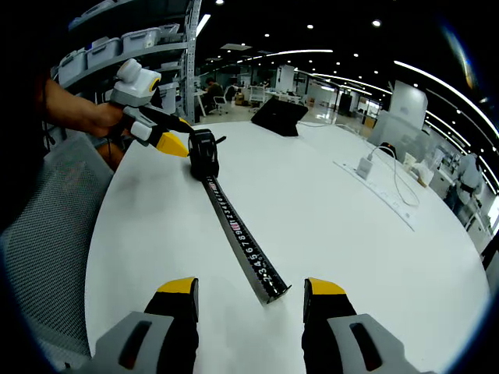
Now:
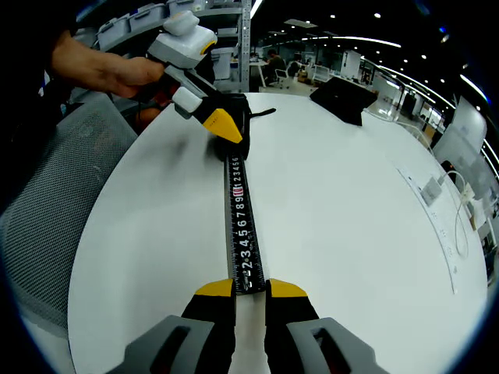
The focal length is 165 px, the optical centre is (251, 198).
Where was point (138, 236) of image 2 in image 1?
[148, 244]
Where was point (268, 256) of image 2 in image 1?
[251, 231]
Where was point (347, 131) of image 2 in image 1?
[286, 143]
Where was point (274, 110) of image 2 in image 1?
[225, 137]
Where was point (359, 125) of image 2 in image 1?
[296, 135]
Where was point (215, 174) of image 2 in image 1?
[193, 192]
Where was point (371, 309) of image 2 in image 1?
[338, 250]
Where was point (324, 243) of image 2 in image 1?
[286, 217]
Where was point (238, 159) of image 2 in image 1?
[211, 177]
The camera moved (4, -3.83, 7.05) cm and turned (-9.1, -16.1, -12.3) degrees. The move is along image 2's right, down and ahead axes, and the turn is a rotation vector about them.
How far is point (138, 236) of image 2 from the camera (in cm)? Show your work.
Same point in image 1: (148, 244)
Lens distortion: too large to triangulate
Depth ≈ 14.9 cm
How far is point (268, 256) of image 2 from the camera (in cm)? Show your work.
Same point in image 1: (251, 231)
Lens distortion: small
Corrected for the turn = (251, 231) rotated by (9.1, 16.1, 12.3) degrees = (293, 209)
Disparity in y = 209 − 256 = -47 px
Pixels from centre = 209 − 198 = 11 px
Depth = (focal length × move down − pixels from centre × move ahead) ÷ disparity = (165 × (-3.83) − 11 × 7.05) ÷ (-47) = (-631.95 − 77.55) ÷ (-47) = -709.5 ÷ (-47) = 15.1 cm
